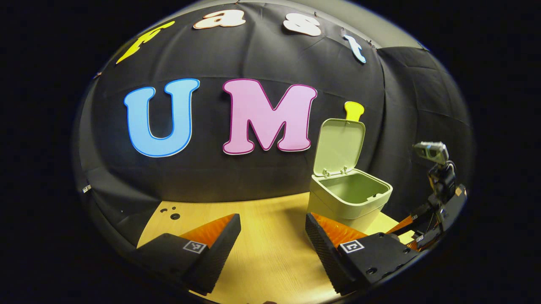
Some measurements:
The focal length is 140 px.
* **camera-to-spot at (239,92) distance:** 15 inches
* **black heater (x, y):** no black heater in view
* **distance between the spot at (351,78) and the spot at (296,210):** 31 inches
* **pixel of the bin:** (348,198)
